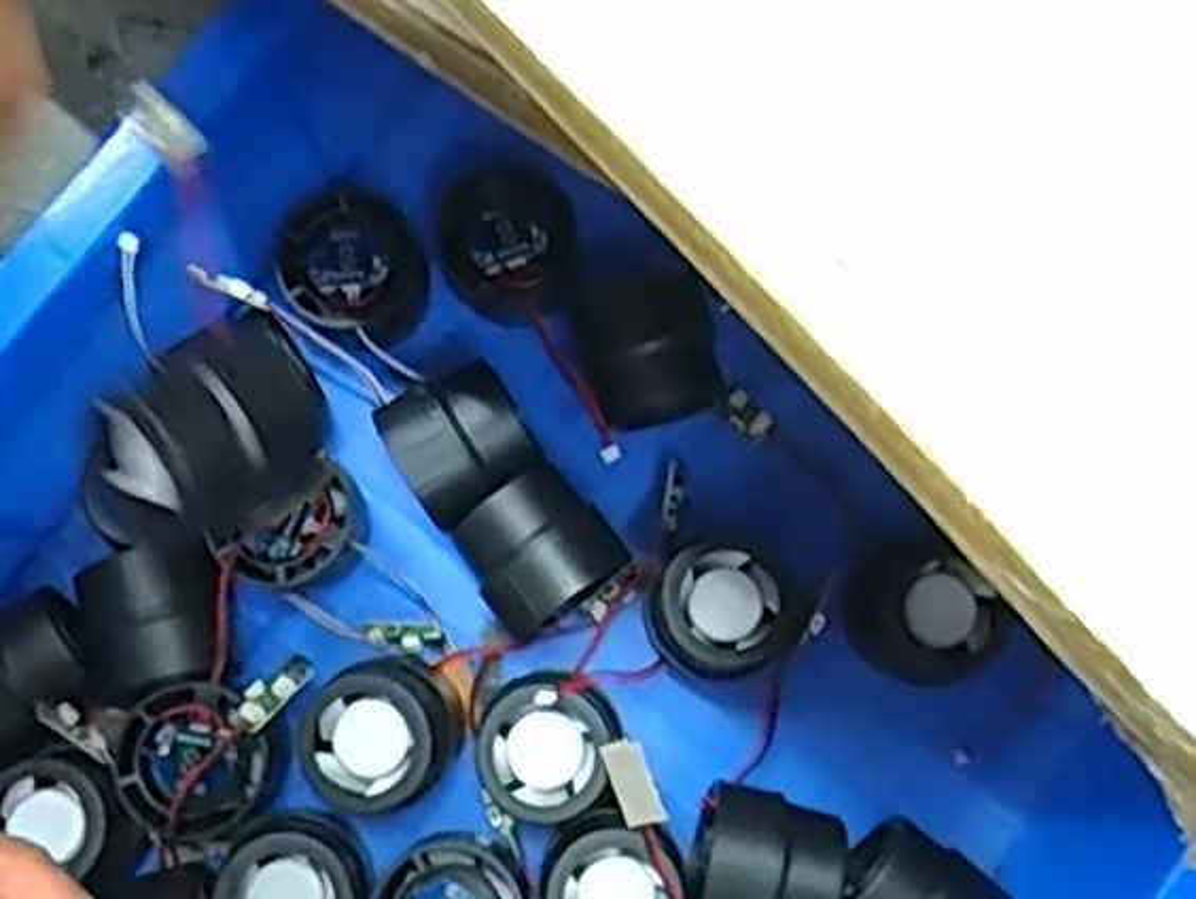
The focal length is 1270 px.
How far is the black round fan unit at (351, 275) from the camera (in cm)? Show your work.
Edge pixels: (279, 226), (429, 295)
Physical size: about 6.4 cm
Size in pixels = sqrt((429 - 279)^2 + (295 - 226)^2) = 165 px
Distance = focal length * physical size / size in pixels = 1270 * 6.4 / 165 = 49.3 cm
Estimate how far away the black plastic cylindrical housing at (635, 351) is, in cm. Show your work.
Edge pixels: (627, 274), (665, 422)
Physical size: about 5.8 cm
Size in pixels = sqrt((665 - 627)^2 + (422 - 274)^2) = 153 px
Distance = focal length * physical size / size in pixels = 1270 * 5.8 / 153 = 48.1 cm
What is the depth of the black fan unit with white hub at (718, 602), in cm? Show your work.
Edge pixels: (646, 616), (792, 616)
Physical size: about 5.4 cm
Size in pixels = 792 - 646 = 146 px
Distance = focal length * physical size / size in pixels = 1270 * 5.4 / 146 = 47.0 cm
